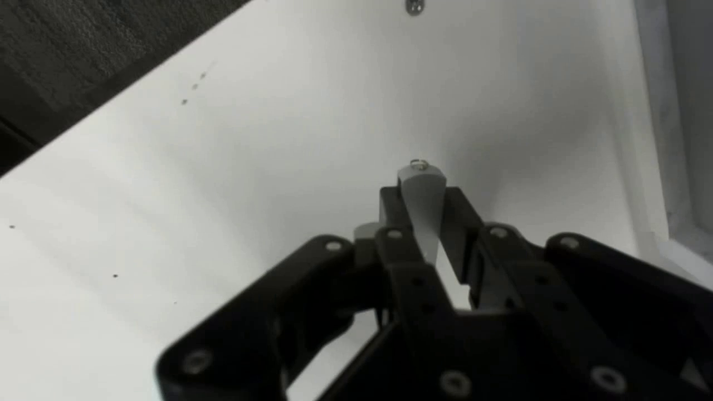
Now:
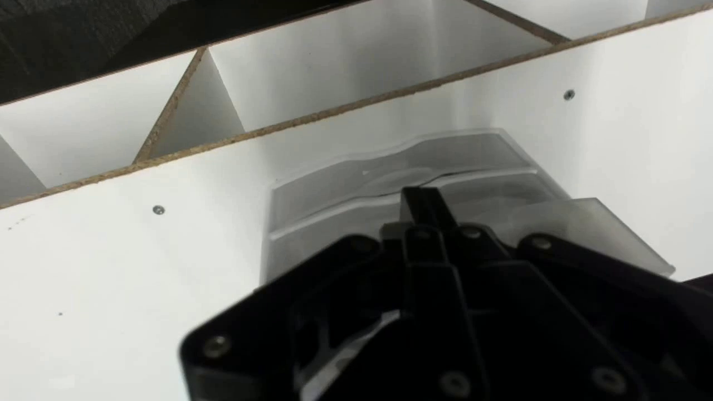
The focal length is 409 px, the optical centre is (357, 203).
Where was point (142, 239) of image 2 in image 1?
[368, 86]
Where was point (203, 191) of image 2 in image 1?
out of view
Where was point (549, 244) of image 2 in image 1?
on the gripper
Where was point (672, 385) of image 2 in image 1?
on the gripper
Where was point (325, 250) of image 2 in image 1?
on the gripper
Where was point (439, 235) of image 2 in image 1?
on the gripper
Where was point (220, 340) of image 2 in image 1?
on the gripper
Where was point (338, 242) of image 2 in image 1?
on the gripper
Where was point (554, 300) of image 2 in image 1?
on the gripper
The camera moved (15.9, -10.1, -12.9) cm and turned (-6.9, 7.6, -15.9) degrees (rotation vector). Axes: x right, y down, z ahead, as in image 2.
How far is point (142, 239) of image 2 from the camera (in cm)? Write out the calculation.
Same point in image 1: (368, 86)
Lens distortion: small
Without the rotation = (368, 86) rotated by (6.9, -7.6, 15.9) degrees = (354, 31)
Disparity in x = 354 − 142 = 212 px
Pixels from centre = 354 − 357 = -3 px
Depth = (focal length × move right − pixels from centre × move ahead) / disparity = (409 × 15.9 − (-3) × (-12.9)) / 212 = (6503.1 − 38.7) / 212 = 6464.4 / 212 = 30.5 cm
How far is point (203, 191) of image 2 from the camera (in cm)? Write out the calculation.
Same point in image 1: out of view, so can't triangulate
Estimated depth ≈ 28.5 cm
